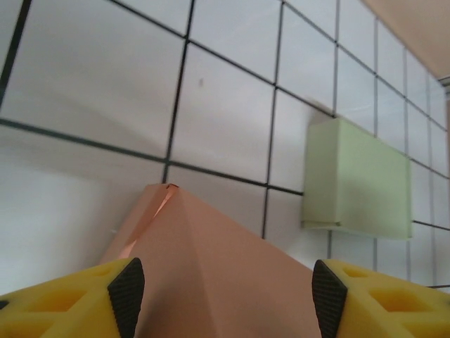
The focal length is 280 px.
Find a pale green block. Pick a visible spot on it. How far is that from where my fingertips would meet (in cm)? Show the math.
Where the fingertips would meet: at (227, 272), depth: about 9.4 cm
Pale green block: at (356, 176), depth: about 27.1 cm
Forward = object depth - fingertip depth = 27.1 - 9.4 = 17.7 cm
Right of the fingertips: about 12.9 cm
Down from the fingertips: about -2.8 cm
Total distance = sqrt(forward^2 + right^2 + down^2) = sqrt(17.7^2 + 12.9^2 + (-2.8)^2) = 22.1 cm
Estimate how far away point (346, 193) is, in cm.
25.6
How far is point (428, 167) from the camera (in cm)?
49.2
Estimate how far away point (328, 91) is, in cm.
32.7
